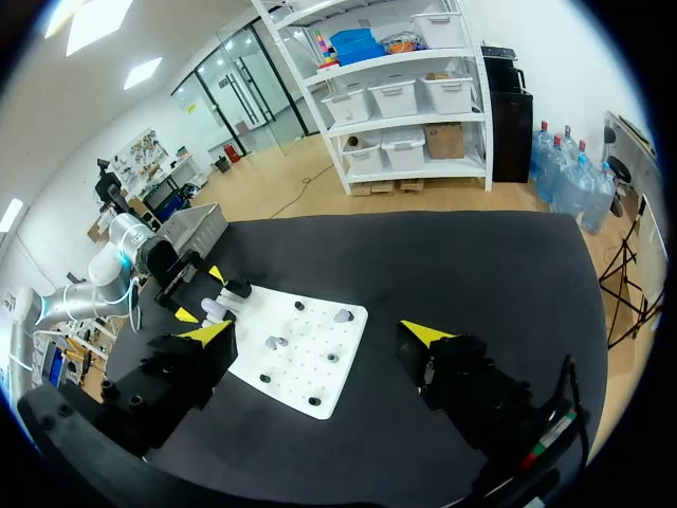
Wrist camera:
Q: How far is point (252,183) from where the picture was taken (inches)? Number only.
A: 113.3
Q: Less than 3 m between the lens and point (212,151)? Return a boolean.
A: False
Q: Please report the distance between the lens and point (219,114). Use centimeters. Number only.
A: 338.1
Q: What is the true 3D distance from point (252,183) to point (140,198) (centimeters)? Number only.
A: 214.2
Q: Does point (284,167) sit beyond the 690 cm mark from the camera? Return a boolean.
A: False
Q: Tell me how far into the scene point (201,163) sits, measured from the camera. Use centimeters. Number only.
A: 395.0
